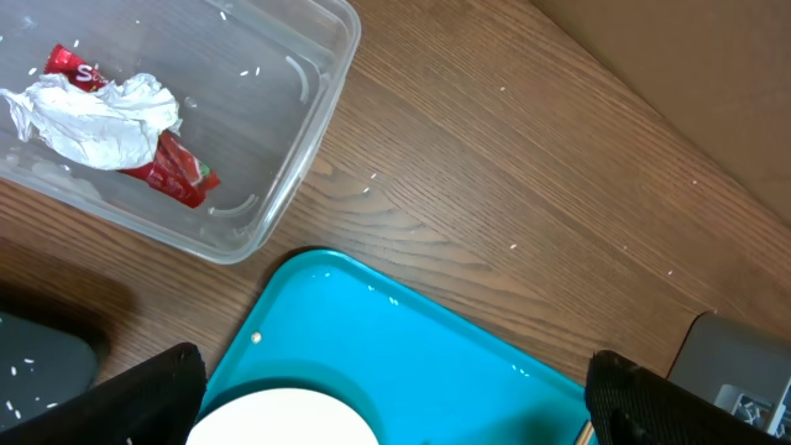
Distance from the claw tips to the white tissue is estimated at 27.7 centimeters.
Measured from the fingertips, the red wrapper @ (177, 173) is 26.9 centimeters away.
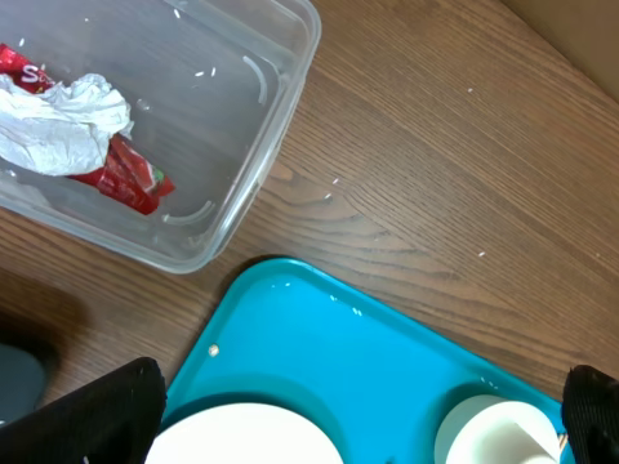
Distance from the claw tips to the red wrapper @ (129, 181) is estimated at 26.9 centimeters.
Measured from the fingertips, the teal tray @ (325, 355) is 28.8 centimeters away.
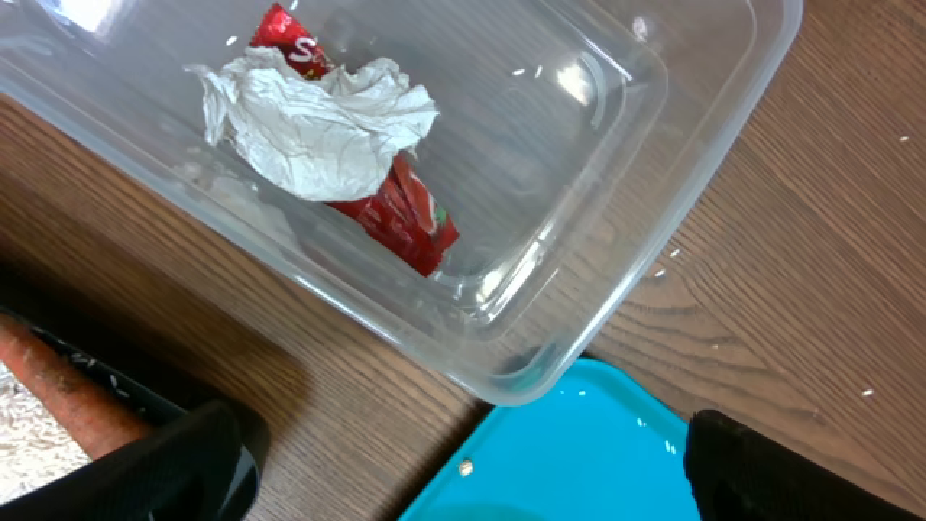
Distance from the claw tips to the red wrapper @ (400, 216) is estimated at 14.6 centimeters.
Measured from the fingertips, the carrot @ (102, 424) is 22.3 centimeters away.
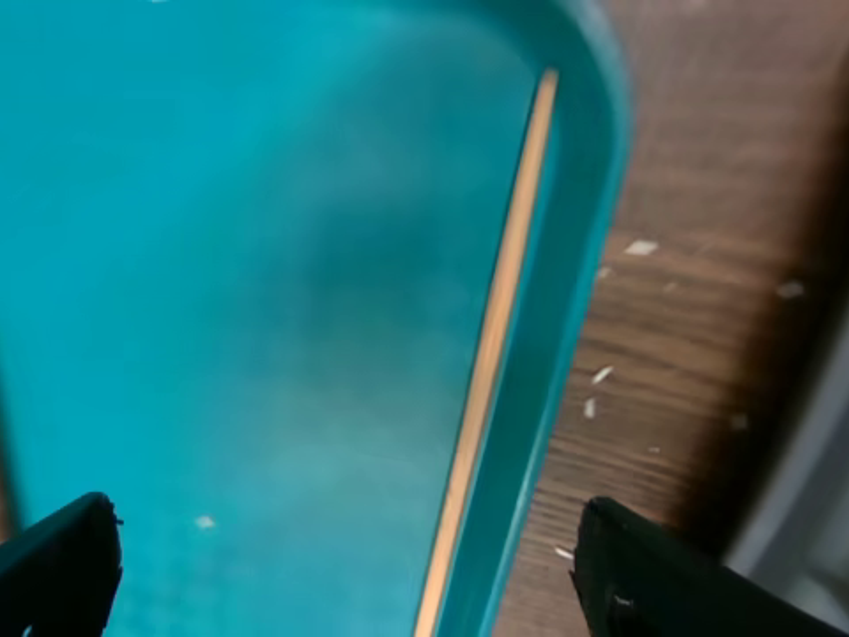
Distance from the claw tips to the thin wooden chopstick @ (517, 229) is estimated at 10.1 centimeters.
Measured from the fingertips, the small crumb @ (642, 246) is 11.6 centimeters away.
